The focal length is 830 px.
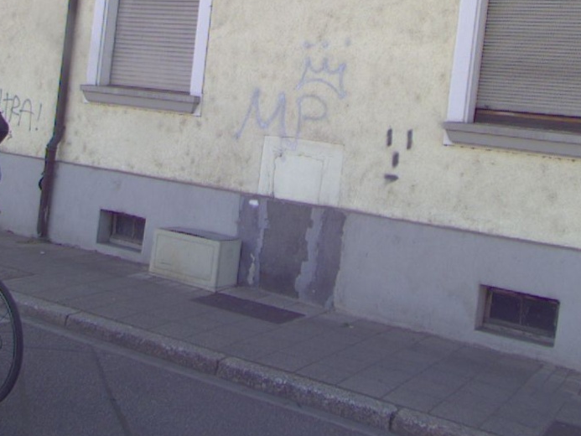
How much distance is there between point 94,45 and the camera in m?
8.70

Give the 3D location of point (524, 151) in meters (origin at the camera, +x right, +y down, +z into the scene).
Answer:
(1.82, -0.51, 6.53)

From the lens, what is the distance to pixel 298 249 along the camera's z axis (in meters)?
7.49

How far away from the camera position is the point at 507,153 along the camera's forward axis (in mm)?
6673

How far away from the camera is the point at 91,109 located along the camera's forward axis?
8729mm

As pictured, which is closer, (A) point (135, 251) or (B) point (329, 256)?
(B) point (329, 256)

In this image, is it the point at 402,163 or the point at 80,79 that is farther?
the point at 80,79

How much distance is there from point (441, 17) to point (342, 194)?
1.70 meters

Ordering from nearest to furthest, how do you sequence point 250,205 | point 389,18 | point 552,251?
point 552,251, point 389,18, point 250,205

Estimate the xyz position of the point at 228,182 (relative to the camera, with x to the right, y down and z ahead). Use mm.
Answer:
(-602, -330, 7930)

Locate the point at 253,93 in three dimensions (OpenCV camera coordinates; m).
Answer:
(-0.35, -1.14, 7.79)

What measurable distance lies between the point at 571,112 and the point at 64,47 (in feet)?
17.4

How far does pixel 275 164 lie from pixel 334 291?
4.17ft

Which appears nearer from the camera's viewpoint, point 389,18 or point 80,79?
point 389,18

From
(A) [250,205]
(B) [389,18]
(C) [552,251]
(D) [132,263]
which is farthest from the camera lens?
(D) [132,263]

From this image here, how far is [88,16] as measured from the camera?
8.72m

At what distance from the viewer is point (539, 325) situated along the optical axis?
9.16 metres

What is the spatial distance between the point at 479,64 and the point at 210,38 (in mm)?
2628

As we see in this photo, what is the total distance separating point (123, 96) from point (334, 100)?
2329 millimetres

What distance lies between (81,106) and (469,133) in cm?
428

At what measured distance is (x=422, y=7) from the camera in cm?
696

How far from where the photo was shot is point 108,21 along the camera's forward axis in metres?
8.64

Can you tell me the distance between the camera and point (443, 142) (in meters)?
6.92
